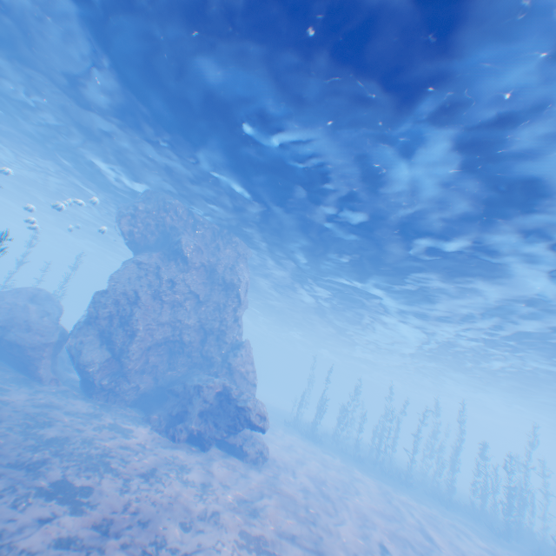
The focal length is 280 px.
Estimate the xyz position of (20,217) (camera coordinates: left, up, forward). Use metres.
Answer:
(47.05, 11.03, 50.78)

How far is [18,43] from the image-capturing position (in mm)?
11430

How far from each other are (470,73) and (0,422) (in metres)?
16.9

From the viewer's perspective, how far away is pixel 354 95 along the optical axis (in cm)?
827

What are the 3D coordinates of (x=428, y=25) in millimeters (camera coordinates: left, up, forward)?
(-3382, 5663, 6238)

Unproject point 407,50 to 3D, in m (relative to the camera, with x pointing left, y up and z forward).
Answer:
(-3.16, 5.56, 6.80)

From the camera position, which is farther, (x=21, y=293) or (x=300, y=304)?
(x=300, y=304)

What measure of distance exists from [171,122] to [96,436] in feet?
43.4

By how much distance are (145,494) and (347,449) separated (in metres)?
27.5

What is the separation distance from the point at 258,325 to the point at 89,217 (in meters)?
40.4

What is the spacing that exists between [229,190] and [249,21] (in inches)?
340

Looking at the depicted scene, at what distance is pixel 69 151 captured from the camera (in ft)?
61.5

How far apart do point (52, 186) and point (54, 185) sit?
0.70 metres

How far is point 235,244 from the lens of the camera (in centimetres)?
2112

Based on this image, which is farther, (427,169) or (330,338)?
(330,338)

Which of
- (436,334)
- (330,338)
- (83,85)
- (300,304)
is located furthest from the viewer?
(330,338)

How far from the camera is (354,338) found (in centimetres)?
3878

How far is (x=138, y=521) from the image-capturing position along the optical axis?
7102 mm

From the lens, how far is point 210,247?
2017 centimetres

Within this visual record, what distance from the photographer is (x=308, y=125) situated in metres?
9.80

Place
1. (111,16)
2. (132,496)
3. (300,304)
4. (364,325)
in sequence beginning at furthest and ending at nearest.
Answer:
(300,304), (364,325), (111,16), (132,496)

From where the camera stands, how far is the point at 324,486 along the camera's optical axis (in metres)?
15.5

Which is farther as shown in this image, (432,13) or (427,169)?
(427,169)
